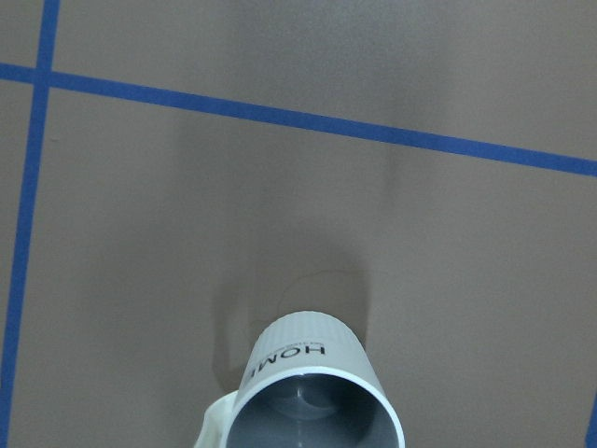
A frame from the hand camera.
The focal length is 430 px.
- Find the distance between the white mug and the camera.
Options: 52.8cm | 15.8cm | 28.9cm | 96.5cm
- 28.9cm
